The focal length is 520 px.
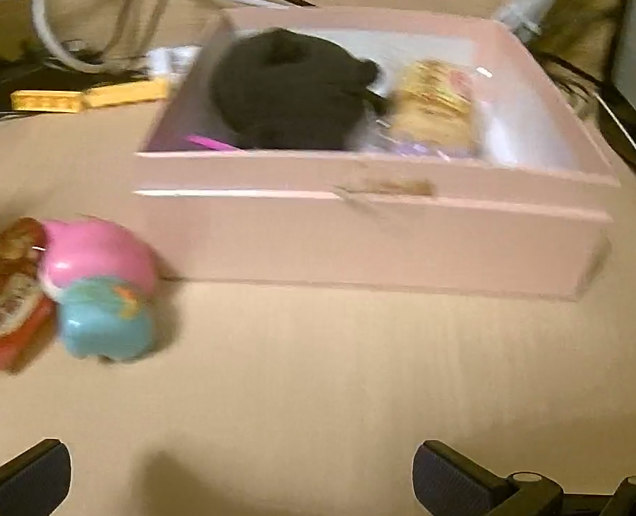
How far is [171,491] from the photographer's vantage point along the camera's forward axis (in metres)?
0.162

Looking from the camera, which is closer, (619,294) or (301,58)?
(619,294)

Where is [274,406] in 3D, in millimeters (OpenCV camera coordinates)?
(-16, 55, 188)

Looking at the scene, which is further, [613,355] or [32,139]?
[32,139]

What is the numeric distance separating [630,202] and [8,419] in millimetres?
353

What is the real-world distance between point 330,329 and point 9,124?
1.052ft

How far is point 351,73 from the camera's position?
0.867 ft

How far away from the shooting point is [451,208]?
19.7 cm

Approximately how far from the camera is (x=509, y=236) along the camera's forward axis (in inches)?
8.07

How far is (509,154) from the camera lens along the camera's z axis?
0.305 m

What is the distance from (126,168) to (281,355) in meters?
0.169

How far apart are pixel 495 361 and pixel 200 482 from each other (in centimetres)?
12.4

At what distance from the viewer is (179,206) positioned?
202 millimetres

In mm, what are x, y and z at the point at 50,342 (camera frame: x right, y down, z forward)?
(-116, 35, 205)

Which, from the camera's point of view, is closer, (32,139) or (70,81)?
(32,139)

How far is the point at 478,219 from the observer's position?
0.655 feet

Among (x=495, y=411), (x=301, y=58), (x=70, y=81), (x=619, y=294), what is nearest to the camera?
(x=495, y=411)

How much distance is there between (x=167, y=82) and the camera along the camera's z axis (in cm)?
36.7

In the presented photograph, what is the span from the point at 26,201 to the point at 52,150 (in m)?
0.058

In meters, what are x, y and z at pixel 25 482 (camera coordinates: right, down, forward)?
(-0.059, 0.045, 0.088)

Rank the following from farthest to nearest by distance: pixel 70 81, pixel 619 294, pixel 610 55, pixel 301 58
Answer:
1. pixel 70 81
2. pixel 610 55
3. pixel 301 58
4. pixel 619 294

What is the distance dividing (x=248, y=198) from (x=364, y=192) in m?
0.044

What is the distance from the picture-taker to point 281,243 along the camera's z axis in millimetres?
214
